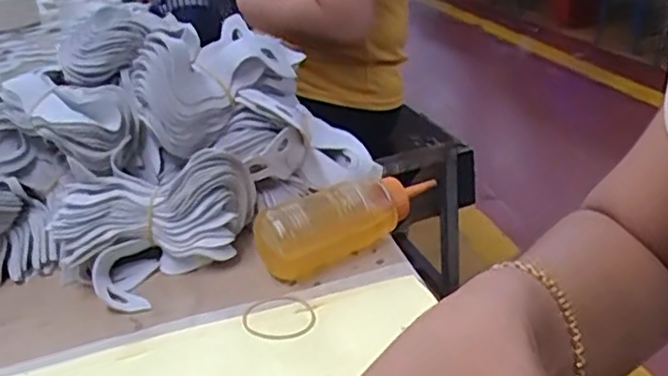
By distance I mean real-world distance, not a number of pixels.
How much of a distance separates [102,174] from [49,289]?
0.091 metres

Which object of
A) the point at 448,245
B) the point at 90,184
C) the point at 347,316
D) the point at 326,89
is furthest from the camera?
the point at 448,245

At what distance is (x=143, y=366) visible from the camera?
0.401 m

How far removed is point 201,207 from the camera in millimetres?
472

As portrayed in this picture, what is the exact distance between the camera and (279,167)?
0.525m

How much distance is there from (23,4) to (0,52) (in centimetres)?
23.0

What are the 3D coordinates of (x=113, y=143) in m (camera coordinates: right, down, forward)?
(-0.164, -0.033, 0.494)

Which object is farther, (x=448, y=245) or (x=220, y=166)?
(x=448, y=245)

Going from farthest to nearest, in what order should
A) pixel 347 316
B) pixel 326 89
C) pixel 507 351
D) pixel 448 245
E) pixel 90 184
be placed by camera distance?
pixel 448 245 → pixel 326 89 → pixel 90 184 → pixel 347 316 → pixel 507 351

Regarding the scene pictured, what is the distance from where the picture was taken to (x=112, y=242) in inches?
18.43

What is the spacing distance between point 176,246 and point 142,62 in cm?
13.3

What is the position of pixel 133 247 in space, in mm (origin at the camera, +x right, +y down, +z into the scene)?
(-146, 44, 486)

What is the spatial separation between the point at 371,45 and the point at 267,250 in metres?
0.709

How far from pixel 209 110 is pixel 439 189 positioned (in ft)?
2.689

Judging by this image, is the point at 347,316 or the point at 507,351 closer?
the point at 507,351

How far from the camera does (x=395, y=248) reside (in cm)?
48.8

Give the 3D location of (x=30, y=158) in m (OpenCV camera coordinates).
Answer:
(-0.234, -0.023, 0.512)

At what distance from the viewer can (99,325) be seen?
1.436 ft

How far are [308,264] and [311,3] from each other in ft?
2.117

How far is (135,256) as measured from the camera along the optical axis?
1.626ft

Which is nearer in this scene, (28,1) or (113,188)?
(113,188)

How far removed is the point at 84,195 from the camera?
47.1cm

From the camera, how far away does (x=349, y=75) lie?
1.091m
